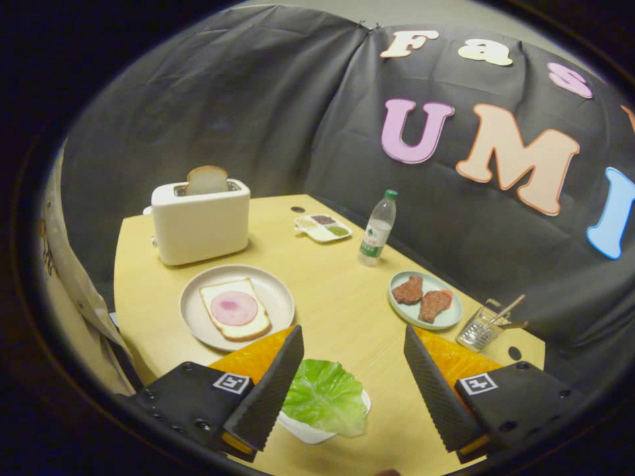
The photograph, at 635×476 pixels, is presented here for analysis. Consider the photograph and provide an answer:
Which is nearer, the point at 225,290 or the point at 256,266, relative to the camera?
the point at 225,290

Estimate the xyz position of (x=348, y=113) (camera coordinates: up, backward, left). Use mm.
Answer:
(645, -820, -103)

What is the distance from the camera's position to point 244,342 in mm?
299

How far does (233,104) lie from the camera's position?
2.293ft

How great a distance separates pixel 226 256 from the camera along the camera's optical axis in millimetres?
512

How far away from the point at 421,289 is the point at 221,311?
1.515 ft

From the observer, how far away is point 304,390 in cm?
24.7

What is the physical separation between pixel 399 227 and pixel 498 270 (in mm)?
401

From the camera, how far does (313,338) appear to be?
1.177 ft

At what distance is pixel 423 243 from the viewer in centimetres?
70.2

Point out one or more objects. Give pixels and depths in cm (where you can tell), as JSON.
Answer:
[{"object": "small white tray", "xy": [304, 433]}, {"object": "small clear grater", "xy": [480, 328]}, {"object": "clear water bottle", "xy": [377, 231]}, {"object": "leafy greens", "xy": [325, 395], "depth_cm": 24.2}, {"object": "little divided dish", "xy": [323, 227], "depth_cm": 72.1}, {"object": "bench", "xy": [344, 311], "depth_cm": 43.4}]

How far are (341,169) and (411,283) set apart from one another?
657 millimetres

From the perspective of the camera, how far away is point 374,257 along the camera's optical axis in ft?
1.889

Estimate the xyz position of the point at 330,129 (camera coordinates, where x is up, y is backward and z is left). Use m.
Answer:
(0.595, -0.917, -0.034)

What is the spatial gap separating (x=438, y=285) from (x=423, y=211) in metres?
0.304

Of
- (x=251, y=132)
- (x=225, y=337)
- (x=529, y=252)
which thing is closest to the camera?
(x=225, y=337)

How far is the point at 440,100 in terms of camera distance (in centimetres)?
49.7

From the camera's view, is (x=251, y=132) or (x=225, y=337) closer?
(x=225, y=337)
